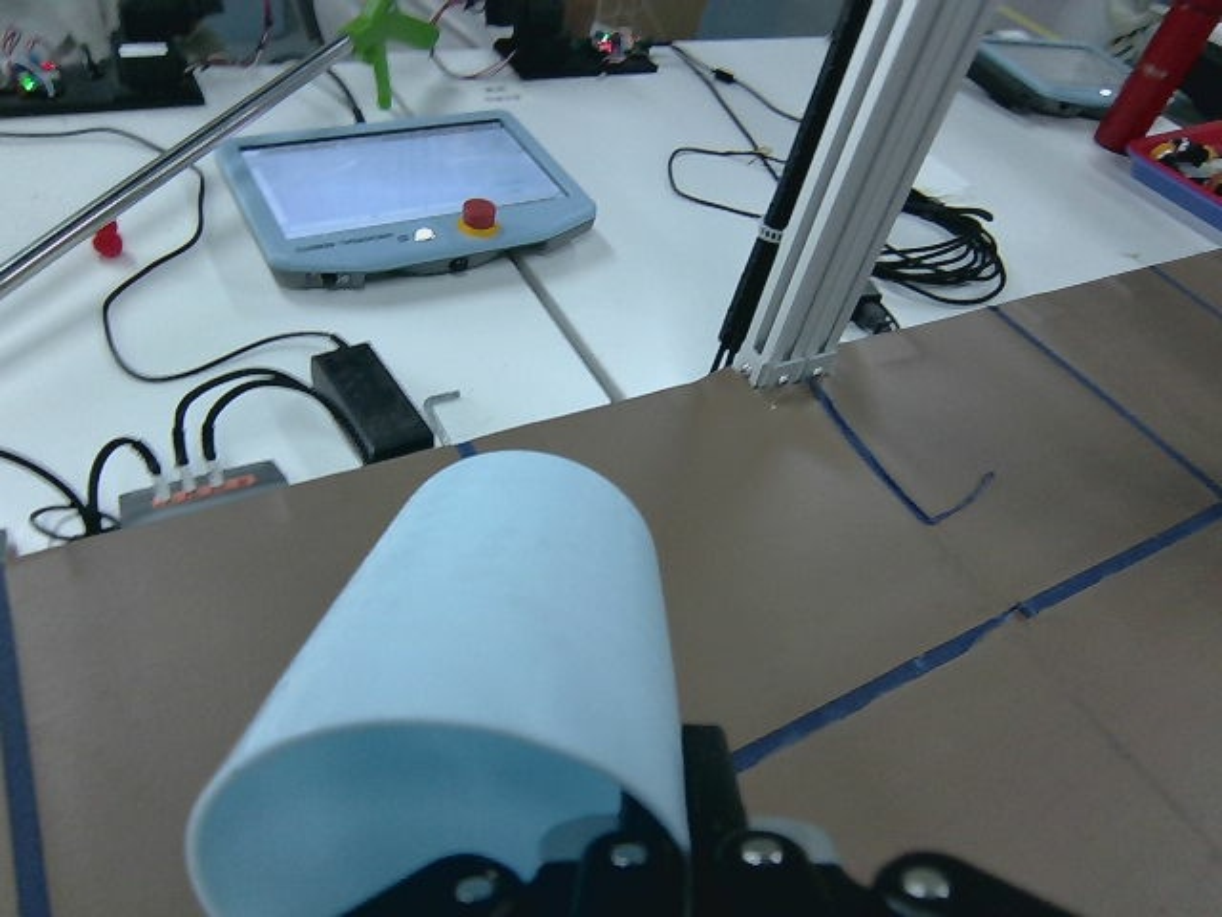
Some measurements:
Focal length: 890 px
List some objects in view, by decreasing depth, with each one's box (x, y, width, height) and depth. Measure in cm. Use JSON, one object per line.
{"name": "red cylindrical bottle", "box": [1096, 0, 126, 153], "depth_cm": 118.6}
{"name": "coiled black cable", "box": [873, 189, 133, 117], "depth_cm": 96.3}
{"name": "black power adapter", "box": [311, 344, 122, 120], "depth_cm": 59.5}
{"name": "aluminum extrusion post", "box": [735, 0, 260, 386], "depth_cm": 45.5}

